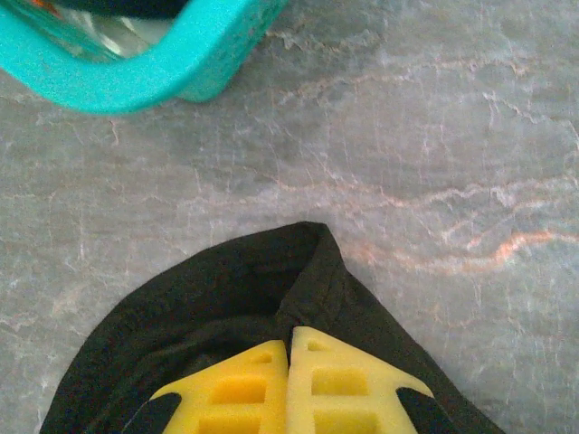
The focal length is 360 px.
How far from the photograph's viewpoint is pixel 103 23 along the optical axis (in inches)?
5.80

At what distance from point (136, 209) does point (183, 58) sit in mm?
126

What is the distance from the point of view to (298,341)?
0.085m

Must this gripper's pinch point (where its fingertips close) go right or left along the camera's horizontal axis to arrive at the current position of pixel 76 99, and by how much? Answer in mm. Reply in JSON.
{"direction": "left", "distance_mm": 56}

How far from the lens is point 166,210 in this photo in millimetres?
197

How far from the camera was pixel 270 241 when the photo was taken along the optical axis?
18.9cm

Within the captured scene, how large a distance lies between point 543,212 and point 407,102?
91 millimetres

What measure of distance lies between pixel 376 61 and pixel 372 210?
8.2cm

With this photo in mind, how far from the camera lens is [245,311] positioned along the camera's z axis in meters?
0.189

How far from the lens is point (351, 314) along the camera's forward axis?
0.173m

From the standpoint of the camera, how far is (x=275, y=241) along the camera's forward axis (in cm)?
18.8

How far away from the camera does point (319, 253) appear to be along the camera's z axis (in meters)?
0.169

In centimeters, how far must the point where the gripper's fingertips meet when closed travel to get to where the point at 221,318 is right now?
10.2

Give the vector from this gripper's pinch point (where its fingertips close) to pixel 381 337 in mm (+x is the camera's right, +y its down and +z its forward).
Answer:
(45, 23, 78)

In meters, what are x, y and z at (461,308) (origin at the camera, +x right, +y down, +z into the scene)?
(0.092, 0.048, 0.185)

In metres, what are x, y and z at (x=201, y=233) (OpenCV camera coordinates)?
(-0.046, 0.009, 0.195)

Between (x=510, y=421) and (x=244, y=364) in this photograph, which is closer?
(x=244, y=364)

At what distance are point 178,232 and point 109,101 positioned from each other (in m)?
0.111

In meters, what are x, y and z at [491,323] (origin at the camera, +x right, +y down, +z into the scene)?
(0.107, 0.055, 0.183)

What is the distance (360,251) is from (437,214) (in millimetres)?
45

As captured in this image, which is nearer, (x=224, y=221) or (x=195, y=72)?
(x=195, y=72)

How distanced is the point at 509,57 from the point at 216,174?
0.171m

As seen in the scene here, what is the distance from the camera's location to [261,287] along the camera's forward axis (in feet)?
0.626

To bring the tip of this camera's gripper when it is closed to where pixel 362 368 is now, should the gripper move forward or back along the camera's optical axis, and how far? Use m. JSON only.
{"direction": "back", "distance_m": 0.023}

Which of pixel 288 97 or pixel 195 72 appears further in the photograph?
pixel 288 97
